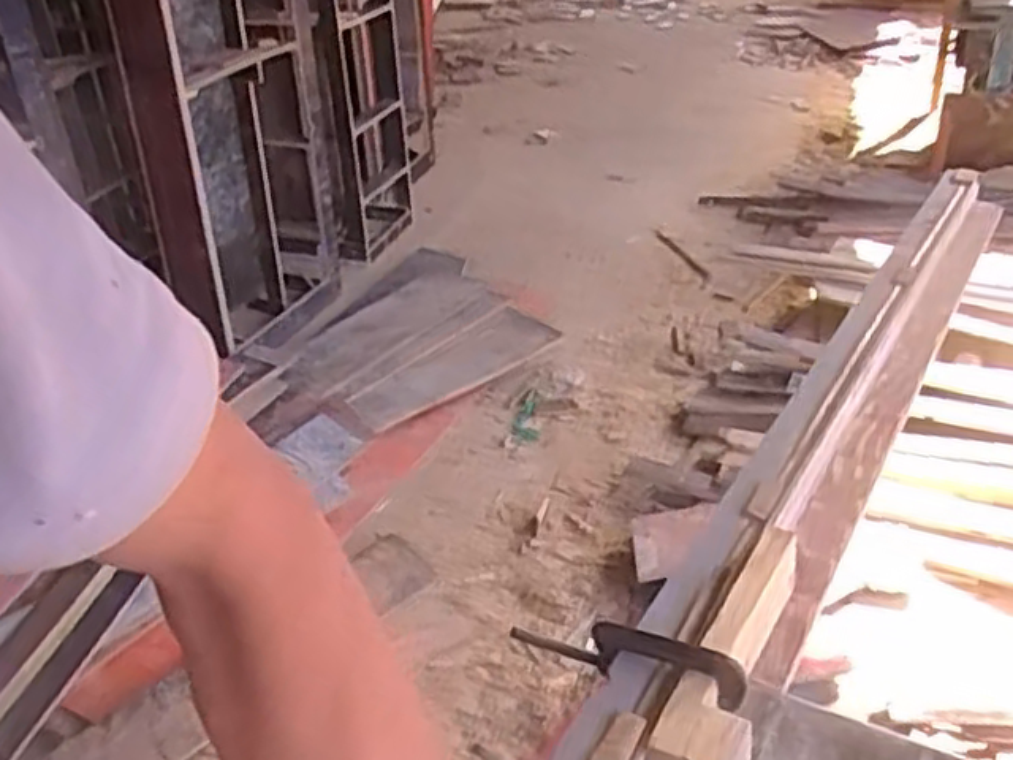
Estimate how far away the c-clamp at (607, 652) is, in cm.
80.8
